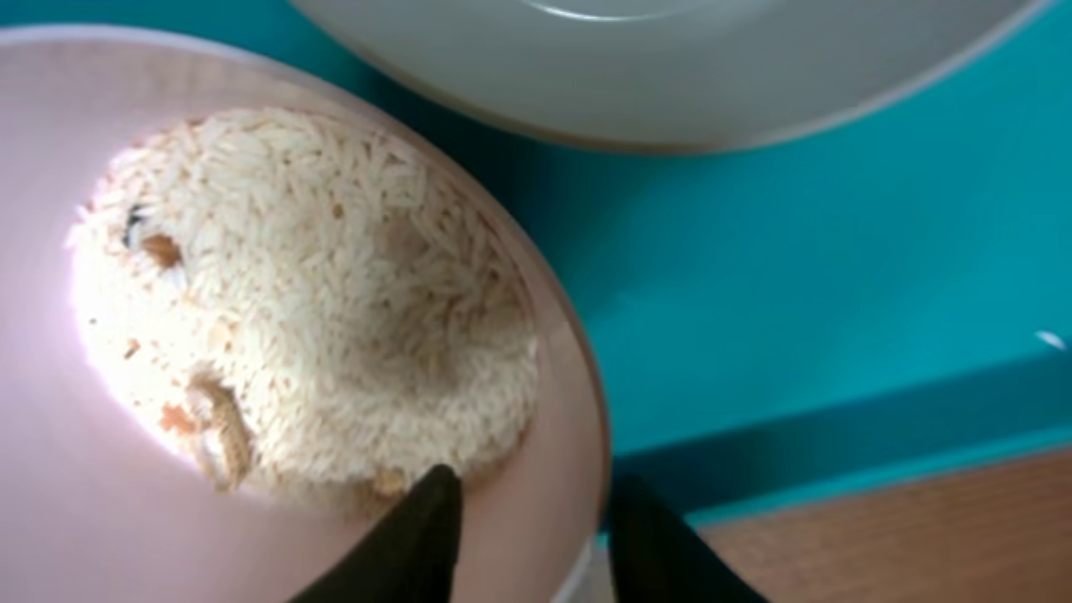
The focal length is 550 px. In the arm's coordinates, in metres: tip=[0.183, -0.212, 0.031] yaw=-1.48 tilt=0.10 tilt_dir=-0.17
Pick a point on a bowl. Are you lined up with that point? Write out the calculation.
Bowl: pixel (121, 533)
Where the gripper would land: (530, 419)
Gap right in the picture ~ -0.091 m
Gap up in the picture ~ -0.026 m
Picture right, in the arm's axes = (cos(yaw), sin(yaw)) = (cos(-1.48), sin(-1.48)) = (0.091, -0.996)
Picture up, in the arm's axes = (-sin(yaw), cos(yaw)) = (0.996, 0.091)
Move = gap right * picture right + gap up * picture up = -0.091 * (0.091, -0.996) + (-0.026) * (0.996, 0.091) = (-0.034, 0.088) m
New position = tip + move = (0.183, -0.212) + (-0.034, 0.088) = (0.149, -0.124) m
Length of the move = sqrt((-0.034)**2 + 0.088**2) = 0.094 m
Lined up (within 0.02 m)? 0.094 >= 0.02, so no
